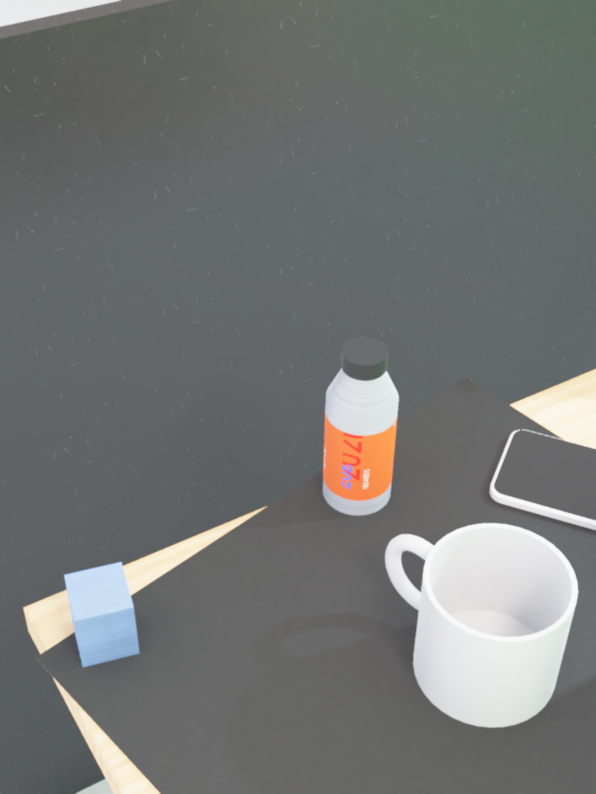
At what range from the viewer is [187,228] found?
1063 millimetres

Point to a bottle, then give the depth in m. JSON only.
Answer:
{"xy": [360, 429], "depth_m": 0.796}

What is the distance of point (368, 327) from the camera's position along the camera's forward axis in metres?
1.266

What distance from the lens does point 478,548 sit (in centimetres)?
74.3

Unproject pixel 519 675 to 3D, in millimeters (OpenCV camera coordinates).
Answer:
(127, 160, 688)

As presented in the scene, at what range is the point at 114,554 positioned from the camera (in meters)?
1.266

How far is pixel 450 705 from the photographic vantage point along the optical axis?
2.360ft

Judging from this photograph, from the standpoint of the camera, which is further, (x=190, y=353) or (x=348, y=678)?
(x=190, y=353)

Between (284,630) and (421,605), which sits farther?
(284,630)

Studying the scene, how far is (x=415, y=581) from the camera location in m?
0.805

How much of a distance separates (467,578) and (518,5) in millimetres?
601

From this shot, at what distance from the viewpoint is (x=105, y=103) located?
0.948m

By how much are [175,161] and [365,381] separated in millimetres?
334

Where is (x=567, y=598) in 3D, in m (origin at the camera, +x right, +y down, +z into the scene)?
(0.159, 0.119, 0.708)

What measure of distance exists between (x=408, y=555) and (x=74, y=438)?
1.423 feet

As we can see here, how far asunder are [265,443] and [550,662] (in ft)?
2.061

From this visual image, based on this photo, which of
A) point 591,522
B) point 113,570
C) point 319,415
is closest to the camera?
point 113,570

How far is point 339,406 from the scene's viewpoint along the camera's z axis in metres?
0.794
